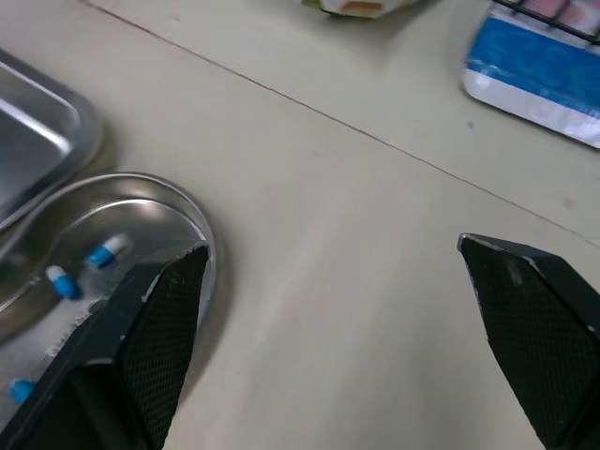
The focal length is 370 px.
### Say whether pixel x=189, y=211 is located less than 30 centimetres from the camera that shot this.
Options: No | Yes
Yes

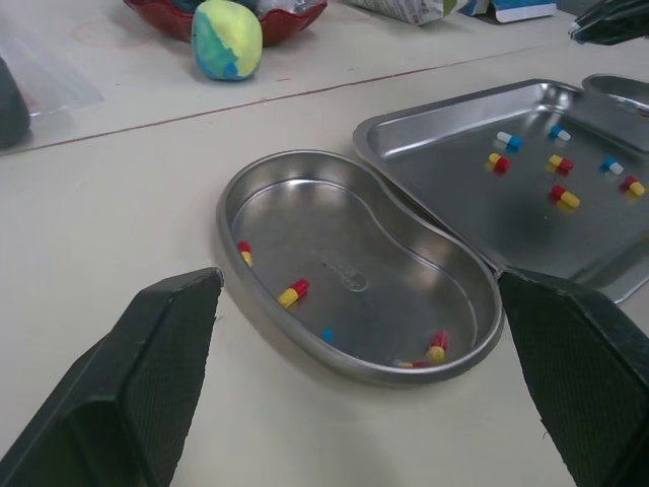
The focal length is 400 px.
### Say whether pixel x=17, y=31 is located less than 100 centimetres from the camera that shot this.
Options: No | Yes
Yes

